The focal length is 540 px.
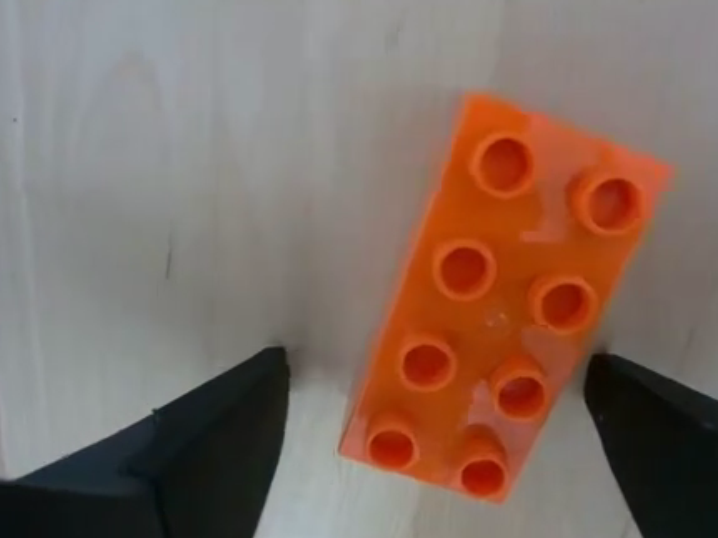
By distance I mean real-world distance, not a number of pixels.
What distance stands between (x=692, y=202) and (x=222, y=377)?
8.8cm

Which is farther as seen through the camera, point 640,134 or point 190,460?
point 640,134

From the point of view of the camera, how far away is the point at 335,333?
10.9 centimetres

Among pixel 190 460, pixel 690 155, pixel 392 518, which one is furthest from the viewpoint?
pixel 392 518

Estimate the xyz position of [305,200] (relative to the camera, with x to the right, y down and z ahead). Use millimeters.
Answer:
(-10, -13, 102)

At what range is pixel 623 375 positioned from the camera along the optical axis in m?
0.09

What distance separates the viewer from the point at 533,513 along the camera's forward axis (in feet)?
0.38

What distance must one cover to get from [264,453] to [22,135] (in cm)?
7.4

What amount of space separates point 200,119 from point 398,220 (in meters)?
0.04

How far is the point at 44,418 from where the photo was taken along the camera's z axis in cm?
12.2

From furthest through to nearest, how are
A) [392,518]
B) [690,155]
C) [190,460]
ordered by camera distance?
[392,518] > [690,155] > [190,460]

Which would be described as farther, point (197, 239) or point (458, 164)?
point (197, 239)

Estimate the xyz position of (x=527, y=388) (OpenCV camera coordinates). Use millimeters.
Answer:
(27, 20, 85)

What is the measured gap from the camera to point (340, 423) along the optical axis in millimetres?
114

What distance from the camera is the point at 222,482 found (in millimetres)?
75

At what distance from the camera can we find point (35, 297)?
11.3cm

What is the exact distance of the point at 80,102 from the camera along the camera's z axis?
0.333 feet

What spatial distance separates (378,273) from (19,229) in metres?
0.07

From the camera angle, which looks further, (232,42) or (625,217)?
(232,42)

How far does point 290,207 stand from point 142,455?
0.170 ft

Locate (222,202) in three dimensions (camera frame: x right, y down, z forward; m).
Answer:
(-0.025, -0.012, 0.104)

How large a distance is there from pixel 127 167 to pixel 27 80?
23 mm

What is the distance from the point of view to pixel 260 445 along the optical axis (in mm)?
89
